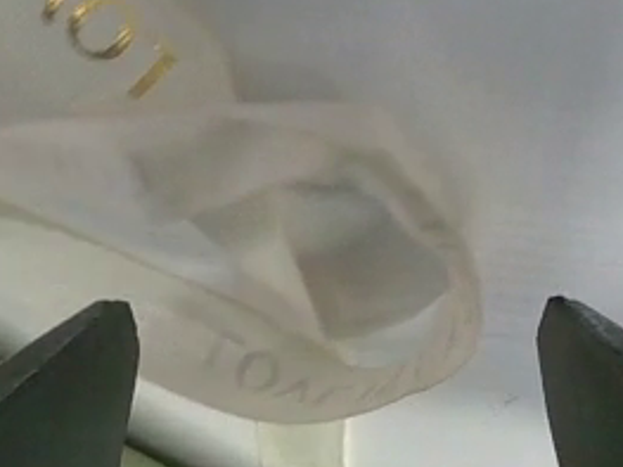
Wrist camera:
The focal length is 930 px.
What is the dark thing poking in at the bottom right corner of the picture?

A gripper finger

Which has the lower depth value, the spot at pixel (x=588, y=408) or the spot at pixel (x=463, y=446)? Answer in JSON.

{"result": "spot at pixel (x=588, y=408)"}

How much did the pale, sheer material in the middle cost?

I can't tell its price from the photo.

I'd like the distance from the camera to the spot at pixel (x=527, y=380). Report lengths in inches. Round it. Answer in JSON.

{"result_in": 8}

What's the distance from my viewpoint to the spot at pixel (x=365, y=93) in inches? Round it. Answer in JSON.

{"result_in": 6}

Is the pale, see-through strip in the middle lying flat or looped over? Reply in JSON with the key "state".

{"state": "looped over"}

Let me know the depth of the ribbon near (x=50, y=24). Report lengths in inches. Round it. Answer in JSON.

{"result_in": 6}

